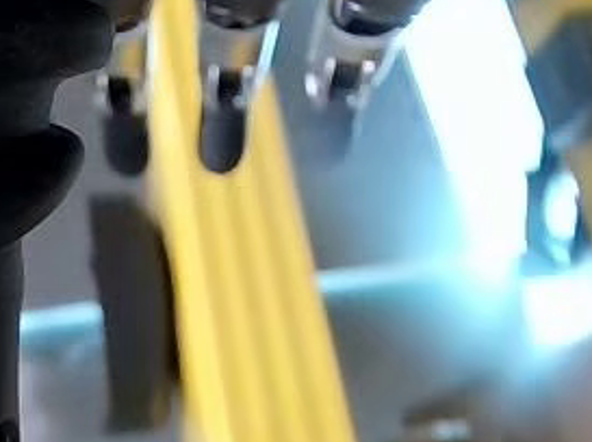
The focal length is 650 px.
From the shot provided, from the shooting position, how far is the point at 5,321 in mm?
66

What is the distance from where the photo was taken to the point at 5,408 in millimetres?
70

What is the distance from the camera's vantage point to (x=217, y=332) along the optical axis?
29.5 centimetres

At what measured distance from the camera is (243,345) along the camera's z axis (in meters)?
0.297

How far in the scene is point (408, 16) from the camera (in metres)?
0.131

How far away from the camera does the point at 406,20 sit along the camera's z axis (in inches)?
5.32

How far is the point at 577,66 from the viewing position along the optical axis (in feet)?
2.704
